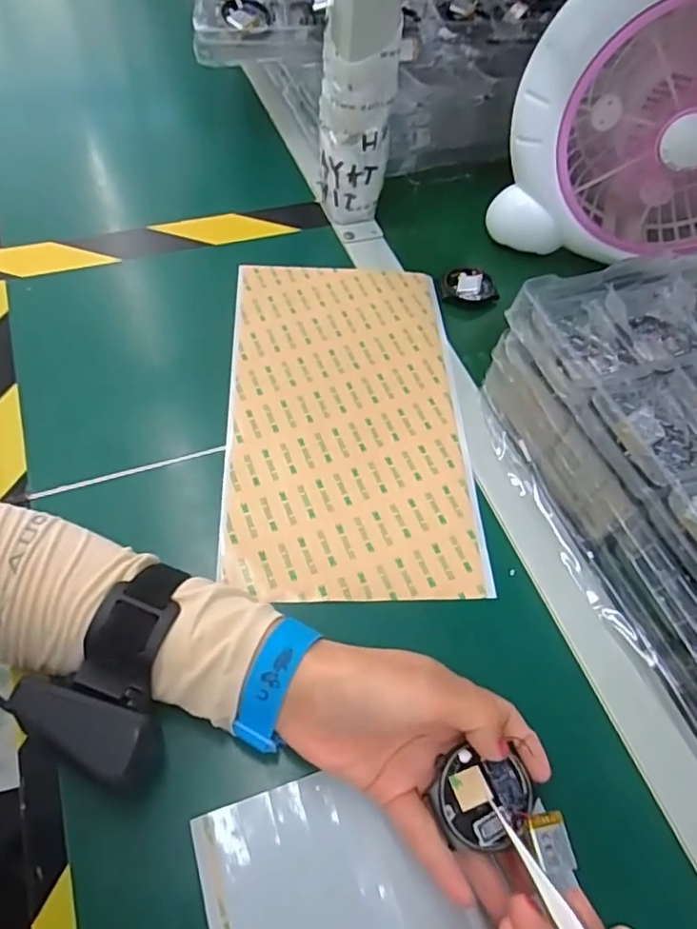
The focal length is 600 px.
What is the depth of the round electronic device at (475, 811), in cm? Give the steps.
Endpoints: (467, 744), (467, 850)
Physical size ≈ 4.9 cm
Size in the image = 850 - 744 = 106 px
Depth = focal length · physical size / size in the image = 600 · 4.9 / 106 = 27.7 cm
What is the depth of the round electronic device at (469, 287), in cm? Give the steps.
Endpoints: (439, 287), (496, 287)
Physical size ≈ 5.0 cm
Size in the image = 496 - 439 = 57 px
Depth = focal length · physical size / size in the image = 600 · 5.0 / 57 = 52.6 cm
